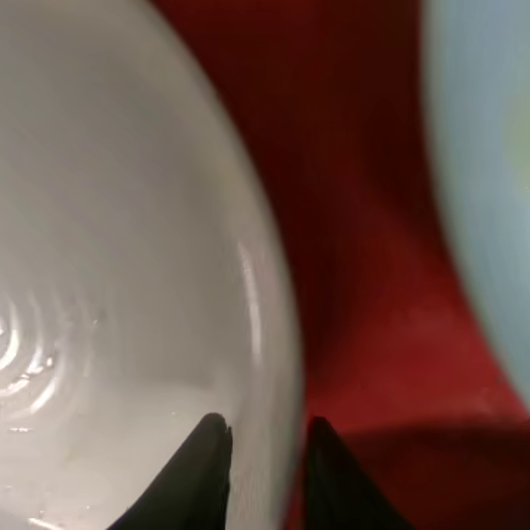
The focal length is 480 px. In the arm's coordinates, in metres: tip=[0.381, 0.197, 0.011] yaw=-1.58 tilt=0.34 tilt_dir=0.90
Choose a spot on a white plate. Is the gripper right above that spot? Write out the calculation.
White plate: pixel (16, 118)
Going straight down, the gripper lands at: (278, 404)
Error right in the picture ≈ -0.062 m
Error up in the picture ≈ 0.063 m
Picture right, in the arm's axes = (cos(yaw), sin(yaw)) = (cos(-1.58), sin(-1.58)) = (-0.009, -1.000)
Picture up, in the arm's axes = (-sin(yaw), cos(yaw)) = (1.000, -0.009)
Move = error right × picture right + error up × picture up = -0.062 × (-0.009, -1.000) + 0.063 × (1.000, -0.009) = (0.064, 0.061) m
Goal = tip + move = (0.381, 0.197) + (0.064, 0.061) = (0.445, 0.258) m
Length of the move = √(0.064² + 0.061²) = 0.088 m
Lined up (within 0.02 m)? 0.088 ≥ 0.02, so no
